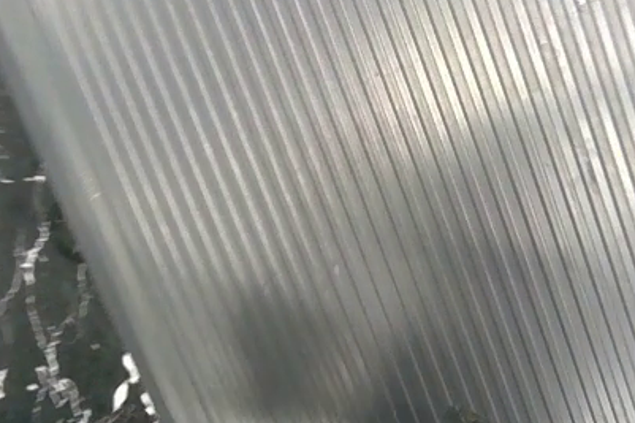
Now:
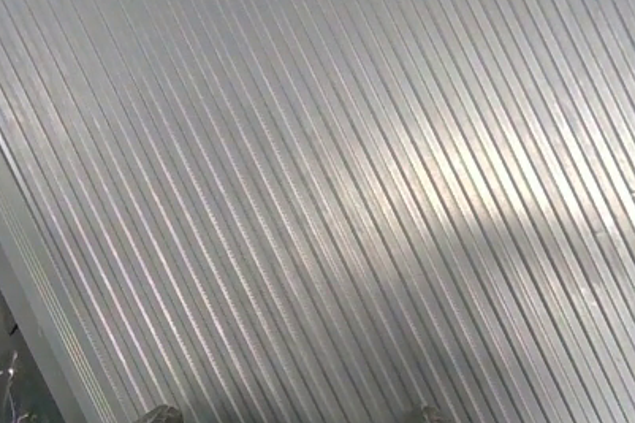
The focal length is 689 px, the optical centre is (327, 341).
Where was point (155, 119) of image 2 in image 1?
out of view
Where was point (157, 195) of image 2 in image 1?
out of view
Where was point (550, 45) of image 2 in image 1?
out of view
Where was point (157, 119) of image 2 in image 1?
out of view
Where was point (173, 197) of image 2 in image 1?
out of view
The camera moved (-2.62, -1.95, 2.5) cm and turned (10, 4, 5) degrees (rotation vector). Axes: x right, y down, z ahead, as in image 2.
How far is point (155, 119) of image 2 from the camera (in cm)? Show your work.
Match in image 1: out of view, so can't triangulate
Estimated depth: about 15.3 cm
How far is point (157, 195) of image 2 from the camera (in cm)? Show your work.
Match in image 1: out of view, so can't triangulate
Estimated depth: about 15.6 cm
